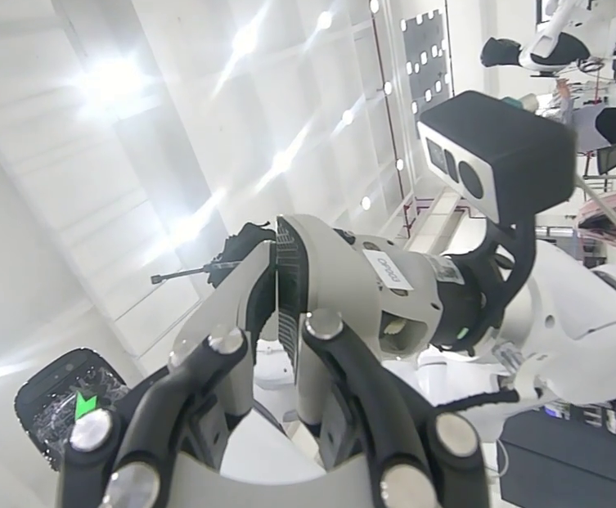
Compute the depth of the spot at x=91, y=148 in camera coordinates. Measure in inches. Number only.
107.0
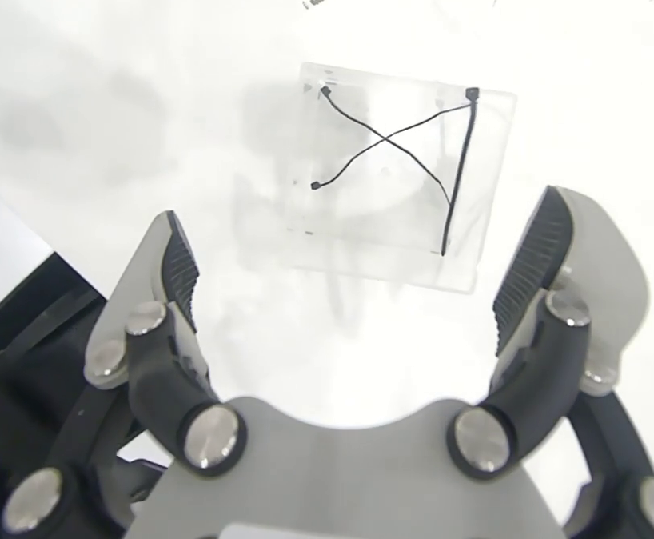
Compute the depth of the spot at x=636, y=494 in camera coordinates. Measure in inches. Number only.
2.7
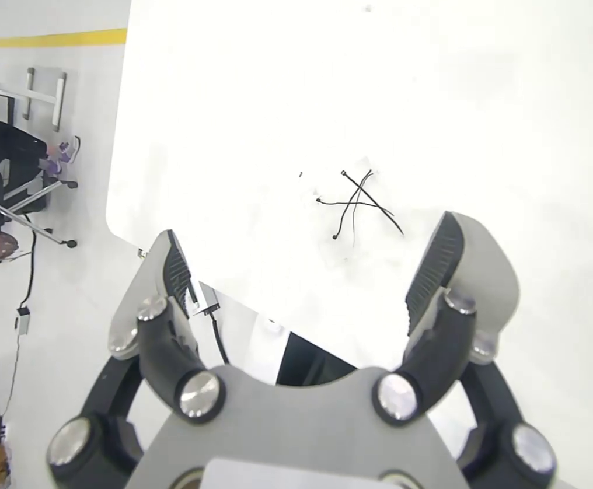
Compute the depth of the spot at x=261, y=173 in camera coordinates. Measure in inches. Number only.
14.4
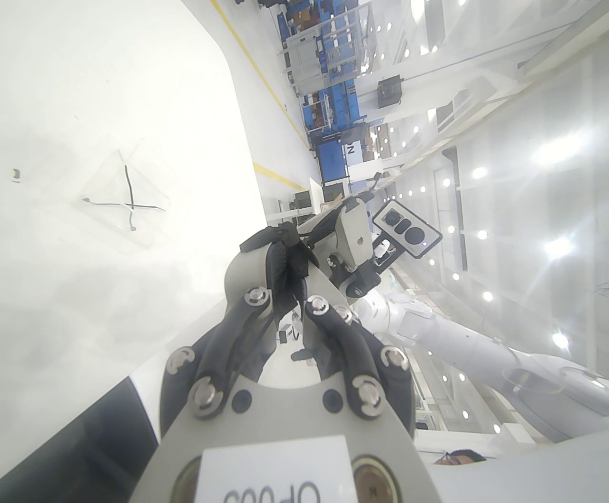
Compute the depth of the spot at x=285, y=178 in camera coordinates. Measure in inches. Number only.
126.9
